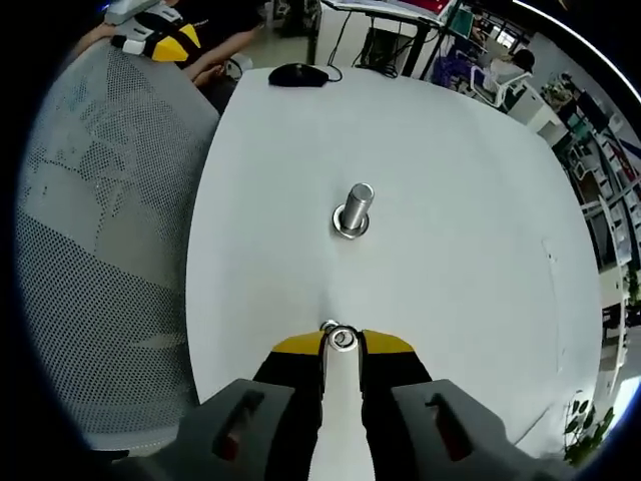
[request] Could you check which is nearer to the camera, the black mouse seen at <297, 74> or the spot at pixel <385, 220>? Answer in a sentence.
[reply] Of the black mouse seen at <297, 74> and the spot at pixel <385, 220>, nearest the camera position is the spot at pixel <385, 220>.
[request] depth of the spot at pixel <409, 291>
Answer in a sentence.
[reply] From where the picture was taken, the spot at pixel <409, 291> is about 8.1 in away.
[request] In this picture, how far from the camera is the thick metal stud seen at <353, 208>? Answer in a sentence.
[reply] The distance from the camera to the thick metal stud seen at <353, 208> is 6.8 in.
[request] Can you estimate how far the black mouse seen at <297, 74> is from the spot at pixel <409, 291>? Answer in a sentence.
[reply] The direct distance between the spot at pixel <409, 291> and the black mouse seen at <297, 74> works out to 15.3 in.
